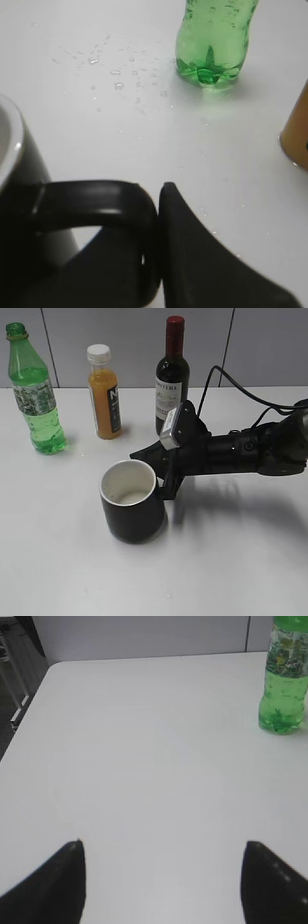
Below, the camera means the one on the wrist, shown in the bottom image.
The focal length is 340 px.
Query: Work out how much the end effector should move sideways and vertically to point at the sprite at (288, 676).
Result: Needs 5.9 inches to the right and 1.5 inches up to point at the sprite at (288, 676).
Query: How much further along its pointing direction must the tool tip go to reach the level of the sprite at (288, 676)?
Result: 12.4 inches along the approach axis.
